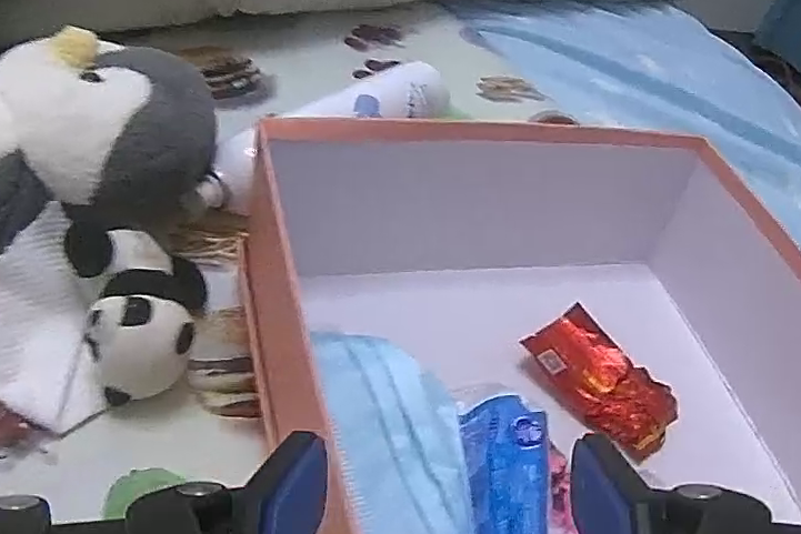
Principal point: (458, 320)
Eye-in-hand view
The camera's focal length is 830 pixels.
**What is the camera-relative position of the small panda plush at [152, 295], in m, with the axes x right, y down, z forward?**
(-0.159, 0.019, 0.426)

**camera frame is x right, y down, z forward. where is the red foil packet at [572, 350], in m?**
(0.076, 0.056, 0.510)

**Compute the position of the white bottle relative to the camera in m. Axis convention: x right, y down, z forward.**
(-0.030, -0.131, 0.637)

